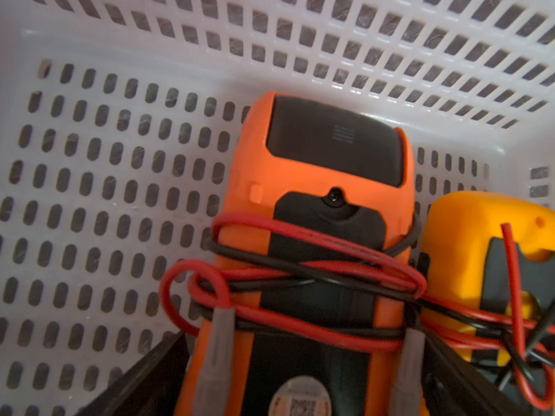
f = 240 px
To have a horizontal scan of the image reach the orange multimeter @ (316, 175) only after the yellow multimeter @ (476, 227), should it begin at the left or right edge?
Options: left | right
right
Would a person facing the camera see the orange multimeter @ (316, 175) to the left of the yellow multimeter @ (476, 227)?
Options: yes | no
no
